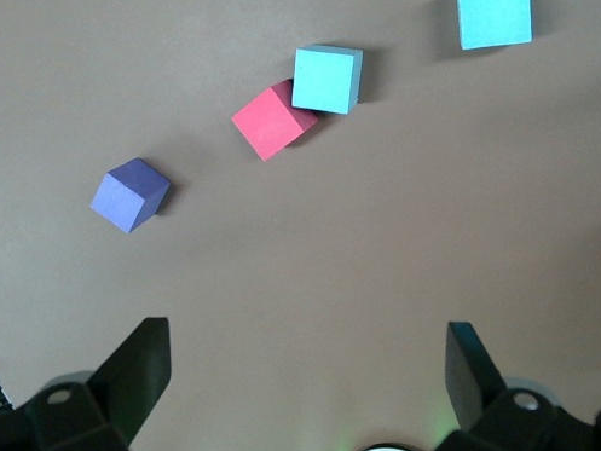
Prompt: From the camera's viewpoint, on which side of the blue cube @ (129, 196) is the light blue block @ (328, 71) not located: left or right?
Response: left

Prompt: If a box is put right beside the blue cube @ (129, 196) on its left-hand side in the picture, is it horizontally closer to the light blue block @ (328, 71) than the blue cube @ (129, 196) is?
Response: no

